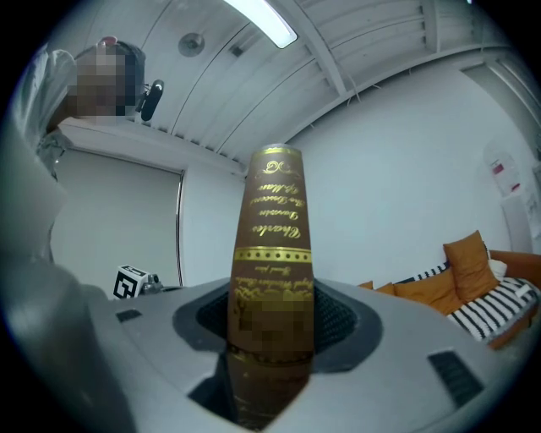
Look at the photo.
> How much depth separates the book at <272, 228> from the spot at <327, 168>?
About 131.1 cm.
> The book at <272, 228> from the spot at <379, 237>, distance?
About 133.3 cm apart.
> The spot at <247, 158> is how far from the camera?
It's about 208.7 cm away.
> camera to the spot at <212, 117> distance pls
Around 130.2 cm.
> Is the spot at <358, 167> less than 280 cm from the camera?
Yep.
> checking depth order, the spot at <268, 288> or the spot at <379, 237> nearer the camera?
The spot at <268, 288> is closest.
